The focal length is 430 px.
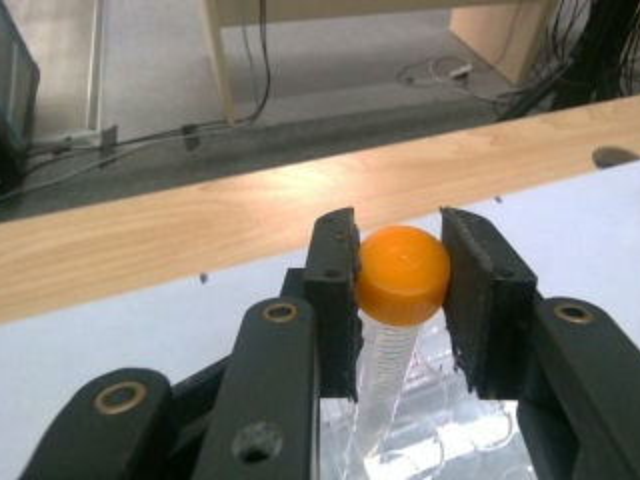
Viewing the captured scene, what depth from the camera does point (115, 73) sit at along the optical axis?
1.80 metres

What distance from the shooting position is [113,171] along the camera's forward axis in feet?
4.54

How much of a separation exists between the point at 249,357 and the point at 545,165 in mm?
361

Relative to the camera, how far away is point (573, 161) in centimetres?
35.5

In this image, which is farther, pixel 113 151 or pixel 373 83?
pixel 373 83

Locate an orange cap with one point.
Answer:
(405, 273)

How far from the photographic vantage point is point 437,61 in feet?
6.17

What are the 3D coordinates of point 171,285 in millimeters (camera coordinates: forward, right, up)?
(248, -82, -25)

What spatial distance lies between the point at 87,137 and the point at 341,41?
1.17 meters

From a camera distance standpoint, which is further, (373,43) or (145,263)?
(373,43)

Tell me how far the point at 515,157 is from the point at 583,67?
1.18 metres

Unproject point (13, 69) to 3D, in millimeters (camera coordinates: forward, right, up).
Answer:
(1378, -930, 521)

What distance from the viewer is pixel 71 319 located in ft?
0.77

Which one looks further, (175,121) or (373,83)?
(373,83)

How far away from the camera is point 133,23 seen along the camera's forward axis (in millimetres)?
2132

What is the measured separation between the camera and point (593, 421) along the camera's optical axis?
4.9cm

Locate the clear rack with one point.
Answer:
(435,447)

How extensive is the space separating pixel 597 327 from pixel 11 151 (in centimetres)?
145.8

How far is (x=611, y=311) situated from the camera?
23.3 cm
